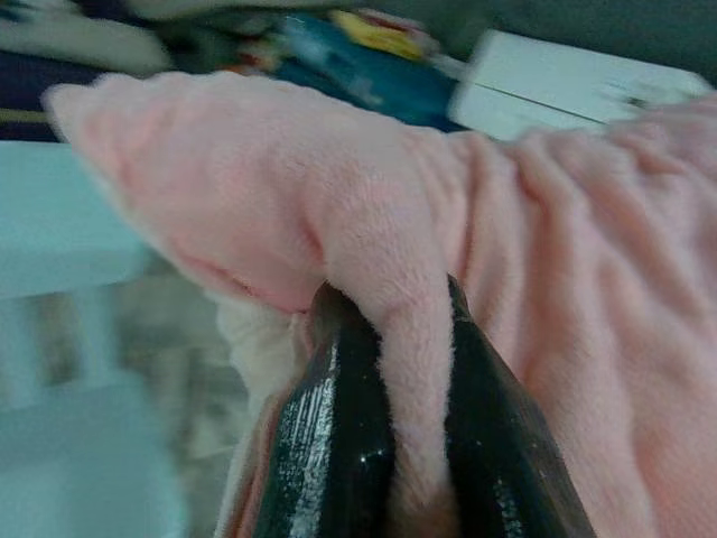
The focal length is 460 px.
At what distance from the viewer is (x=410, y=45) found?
107.9 centimetres

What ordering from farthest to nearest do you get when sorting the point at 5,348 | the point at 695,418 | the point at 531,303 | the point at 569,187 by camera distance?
1. the point at 5,348
2. the point at 569,187
3. the point at 531,303
4. the point at 695,418

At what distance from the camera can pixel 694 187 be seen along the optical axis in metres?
0.141

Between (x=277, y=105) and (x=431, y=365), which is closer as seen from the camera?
(x=431, y=365)

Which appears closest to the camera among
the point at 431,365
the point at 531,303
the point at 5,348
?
the point at 431,365

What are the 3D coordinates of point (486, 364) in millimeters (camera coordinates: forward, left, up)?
(62, -17, -13)

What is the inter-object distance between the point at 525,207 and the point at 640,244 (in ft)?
0.102

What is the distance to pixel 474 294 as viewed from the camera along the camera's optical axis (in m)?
0.108

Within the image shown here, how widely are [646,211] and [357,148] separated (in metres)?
0.091

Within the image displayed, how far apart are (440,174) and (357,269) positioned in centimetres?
7.4

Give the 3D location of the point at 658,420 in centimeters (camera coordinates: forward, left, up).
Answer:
(8.5, -5.5, -2.9)

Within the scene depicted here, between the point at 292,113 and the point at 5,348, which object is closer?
the point at 292,113

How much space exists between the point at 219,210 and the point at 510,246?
0.073 meters

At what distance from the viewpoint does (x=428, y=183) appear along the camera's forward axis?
0.128 metres

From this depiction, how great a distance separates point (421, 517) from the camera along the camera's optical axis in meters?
0.056

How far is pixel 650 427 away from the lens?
0.278 ft

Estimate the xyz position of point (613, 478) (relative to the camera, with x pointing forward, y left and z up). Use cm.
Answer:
(7.6, -4.2, -3.5)

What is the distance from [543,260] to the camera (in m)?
0.116

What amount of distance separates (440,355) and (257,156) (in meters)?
0.063

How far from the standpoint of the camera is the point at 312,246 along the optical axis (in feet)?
0.303

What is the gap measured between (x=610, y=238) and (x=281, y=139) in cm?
9.1

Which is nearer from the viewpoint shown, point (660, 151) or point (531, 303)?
point (531, 303)

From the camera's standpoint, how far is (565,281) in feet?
0.353
